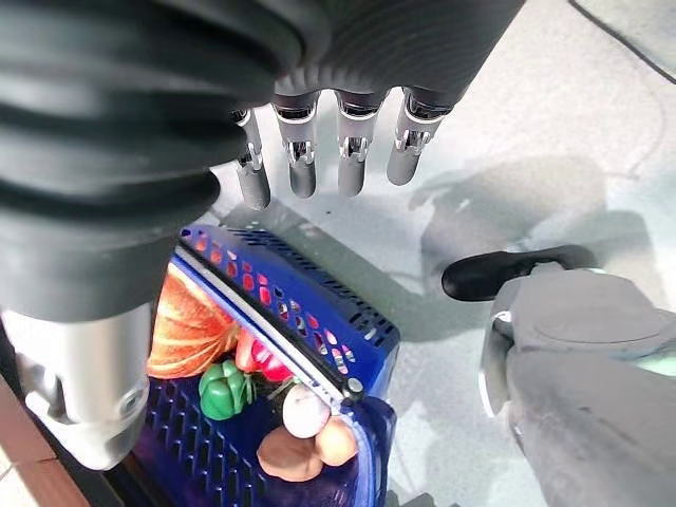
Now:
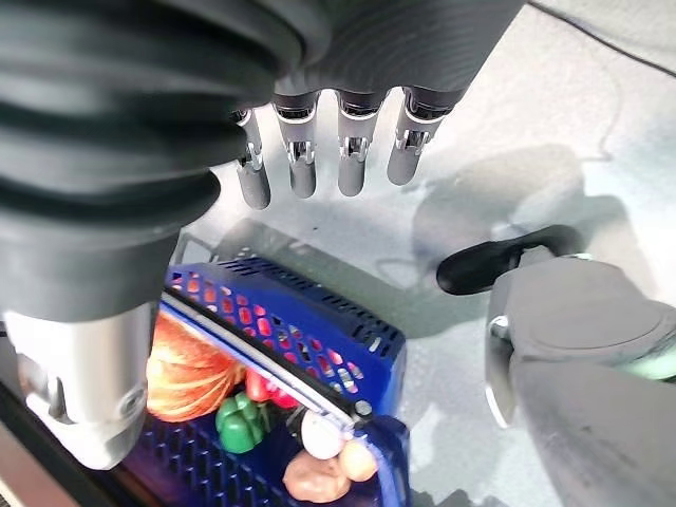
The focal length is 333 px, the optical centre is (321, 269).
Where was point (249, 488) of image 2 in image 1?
[221, 456]
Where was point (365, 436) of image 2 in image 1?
[352, 414]
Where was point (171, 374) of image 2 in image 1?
[164, 328]
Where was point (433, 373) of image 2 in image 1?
[421, 374]
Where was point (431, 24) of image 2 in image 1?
on the gripper
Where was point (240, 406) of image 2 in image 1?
[225, 373]
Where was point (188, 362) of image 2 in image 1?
[183, 320]
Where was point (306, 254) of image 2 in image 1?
[315, 236]
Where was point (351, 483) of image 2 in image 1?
[322, 466]
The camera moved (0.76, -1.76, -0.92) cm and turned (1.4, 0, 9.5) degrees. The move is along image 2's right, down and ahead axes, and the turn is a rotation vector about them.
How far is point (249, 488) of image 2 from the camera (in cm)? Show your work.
In image 1: (221, 456)
Lens distortion: small
Without the rotation = (221, 456) rotated by (-1.4, 0, -9.5) degrees = (253, 481)
Disparity in y = 481 - 488 = -7 px, too small to triangulate
Depth ~ 48.1 cm
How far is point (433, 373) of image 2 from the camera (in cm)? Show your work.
In image 1: (421, 374)
Lens distortion: small
Without the rotation = (421, 374) rotated by (-1.4, 0, -9.5) degrees = (438, 365)
Disparity in y = 365 - 373 = -8 px, too small to triangulate
Depth ~ 64.6 cm
